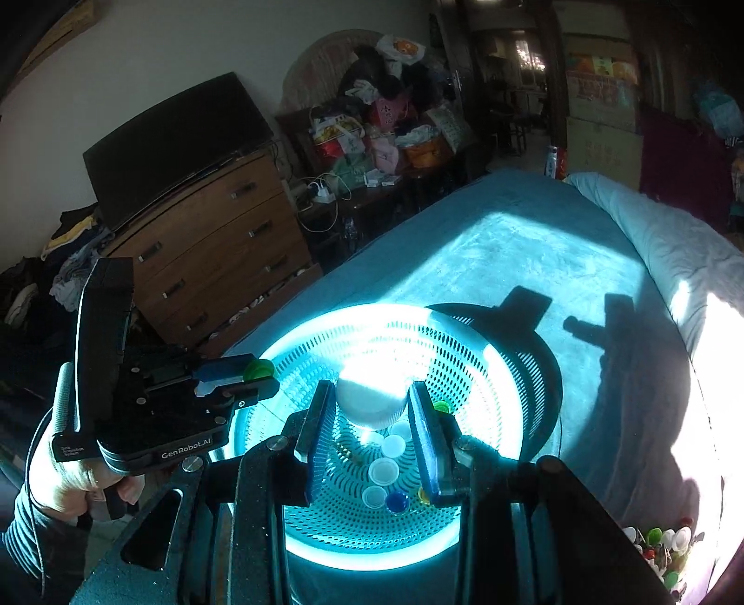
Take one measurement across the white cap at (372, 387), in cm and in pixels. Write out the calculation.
True span ≈ 3.4 cm
Endpoints: (361, 426), (382, 355)
Span in pixels = √((382 - 361)² + (426 - 355)²) = 74 px
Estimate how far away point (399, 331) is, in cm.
42.5
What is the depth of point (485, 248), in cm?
65.8
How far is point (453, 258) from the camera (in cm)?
65.6
